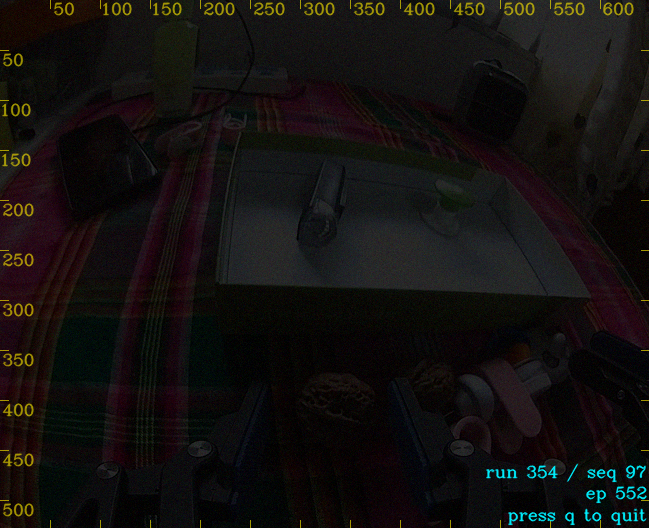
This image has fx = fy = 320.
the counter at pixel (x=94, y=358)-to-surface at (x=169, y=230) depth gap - 0.064 metres
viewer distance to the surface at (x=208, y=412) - 0.117 metres
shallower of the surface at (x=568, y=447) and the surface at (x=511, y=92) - the surface at (x=568, y=447)
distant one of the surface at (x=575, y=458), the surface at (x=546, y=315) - the surface at (x=546, y=315)
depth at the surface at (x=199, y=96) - 0.362 metres
